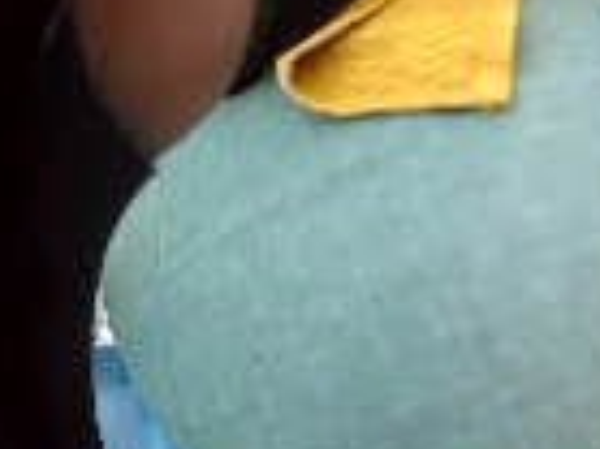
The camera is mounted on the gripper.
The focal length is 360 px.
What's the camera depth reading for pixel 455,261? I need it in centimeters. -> 13.1
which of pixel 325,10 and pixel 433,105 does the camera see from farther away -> pixel 325,10
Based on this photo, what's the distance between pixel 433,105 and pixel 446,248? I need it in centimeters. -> 7.0
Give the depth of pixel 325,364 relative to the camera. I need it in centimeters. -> 15.1
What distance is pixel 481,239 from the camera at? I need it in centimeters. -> 12.8
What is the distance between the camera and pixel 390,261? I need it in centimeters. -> 14.7
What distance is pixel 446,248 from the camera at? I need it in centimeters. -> 13.4
